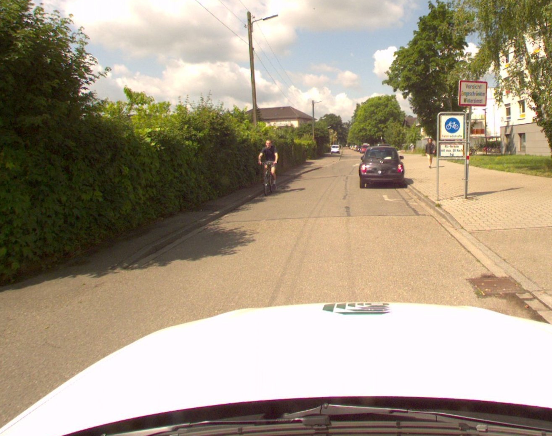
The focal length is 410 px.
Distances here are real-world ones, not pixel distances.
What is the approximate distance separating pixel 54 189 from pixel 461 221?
6522 millimetres

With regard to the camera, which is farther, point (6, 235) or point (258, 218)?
point (258, 218)

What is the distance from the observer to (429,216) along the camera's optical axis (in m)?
7.98

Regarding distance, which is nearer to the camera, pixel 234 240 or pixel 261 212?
pixel 234 240

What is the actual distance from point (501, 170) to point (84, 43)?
53.2 ft

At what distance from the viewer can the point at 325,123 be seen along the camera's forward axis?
218ft

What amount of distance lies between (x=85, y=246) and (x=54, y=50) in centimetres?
300

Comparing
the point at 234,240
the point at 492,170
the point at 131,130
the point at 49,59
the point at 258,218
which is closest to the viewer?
the point at 49,59

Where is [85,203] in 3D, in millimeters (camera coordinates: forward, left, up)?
(6938, 2815, 273)

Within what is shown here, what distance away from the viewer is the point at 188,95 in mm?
11720

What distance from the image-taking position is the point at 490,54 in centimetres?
1300

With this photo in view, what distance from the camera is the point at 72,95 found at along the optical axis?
5.96 metres

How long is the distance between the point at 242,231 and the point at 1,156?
12.1 feet

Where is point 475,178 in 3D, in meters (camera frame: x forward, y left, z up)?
(13.99, -7.39, 1.37)

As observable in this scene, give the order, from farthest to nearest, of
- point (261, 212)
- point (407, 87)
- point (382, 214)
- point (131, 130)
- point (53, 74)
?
1. point (407, 87)
2. point (261, 212)
3. point (382, 214)
4. point (131, 130)
5. point (53, 74)

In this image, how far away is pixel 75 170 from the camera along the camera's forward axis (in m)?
6.73

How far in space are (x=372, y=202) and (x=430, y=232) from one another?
3.84 metres

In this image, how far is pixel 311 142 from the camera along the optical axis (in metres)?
47.5

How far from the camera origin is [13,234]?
559cm

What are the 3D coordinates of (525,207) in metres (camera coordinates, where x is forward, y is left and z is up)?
(7.65, -5.12, 0.16)

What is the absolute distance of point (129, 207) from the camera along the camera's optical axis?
8.27 m

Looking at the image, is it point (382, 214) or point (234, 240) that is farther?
point (382, 214)

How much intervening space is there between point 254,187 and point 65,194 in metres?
9.68
